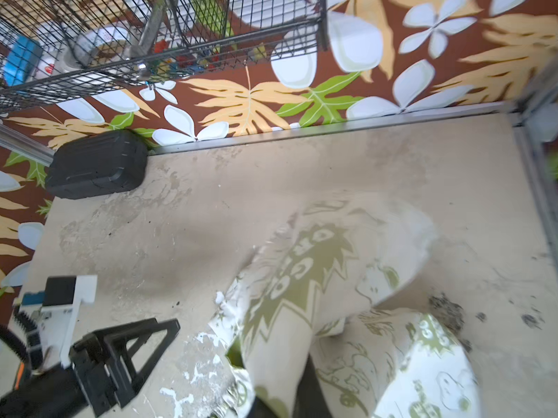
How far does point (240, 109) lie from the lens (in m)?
0.523

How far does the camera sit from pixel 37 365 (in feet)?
0.854

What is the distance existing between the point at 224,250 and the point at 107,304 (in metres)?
0.290

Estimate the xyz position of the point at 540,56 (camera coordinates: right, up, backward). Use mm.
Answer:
(425, 232, -366)

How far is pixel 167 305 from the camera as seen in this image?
48.6 cm

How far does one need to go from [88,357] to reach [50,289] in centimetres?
8.4

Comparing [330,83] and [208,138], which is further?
[208,138]

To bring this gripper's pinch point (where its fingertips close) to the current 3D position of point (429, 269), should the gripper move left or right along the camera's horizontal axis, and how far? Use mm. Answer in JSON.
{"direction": "right", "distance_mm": 245}

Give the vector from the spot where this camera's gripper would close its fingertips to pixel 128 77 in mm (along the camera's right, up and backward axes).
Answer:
(-170, 185, -168)

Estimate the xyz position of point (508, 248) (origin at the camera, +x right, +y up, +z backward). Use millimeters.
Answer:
(361, -58, -357)

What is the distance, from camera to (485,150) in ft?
1.348

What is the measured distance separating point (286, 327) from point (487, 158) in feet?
1.669

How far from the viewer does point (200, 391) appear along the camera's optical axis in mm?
418

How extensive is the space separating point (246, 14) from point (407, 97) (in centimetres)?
33.1

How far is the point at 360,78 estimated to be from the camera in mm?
427

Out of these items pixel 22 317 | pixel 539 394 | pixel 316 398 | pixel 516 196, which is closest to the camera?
pixel 316 398

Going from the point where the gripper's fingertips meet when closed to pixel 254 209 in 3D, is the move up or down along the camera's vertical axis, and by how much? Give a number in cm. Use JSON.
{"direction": "up", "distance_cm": 4.9}

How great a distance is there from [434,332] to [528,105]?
46.1 cm

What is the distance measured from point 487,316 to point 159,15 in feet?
1.847

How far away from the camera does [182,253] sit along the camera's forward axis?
515 mm

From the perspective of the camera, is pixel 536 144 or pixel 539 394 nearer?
pixel 539 394

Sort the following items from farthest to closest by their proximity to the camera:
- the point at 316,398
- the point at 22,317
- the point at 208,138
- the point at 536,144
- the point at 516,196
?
the point at 208,138 → the point at 536,144 → the point at 516,196 → the point at 22,317 → the point at 316,398

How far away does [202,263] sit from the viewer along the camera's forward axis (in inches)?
19.47

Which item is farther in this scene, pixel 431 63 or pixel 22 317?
pixel 431 63

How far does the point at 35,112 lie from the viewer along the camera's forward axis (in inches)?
22.49

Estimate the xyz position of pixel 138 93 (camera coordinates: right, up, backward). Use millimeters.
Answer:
(-292, 224, -497)

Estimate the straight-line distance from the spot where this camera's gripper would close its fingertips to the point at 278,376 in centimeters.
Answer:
2.7
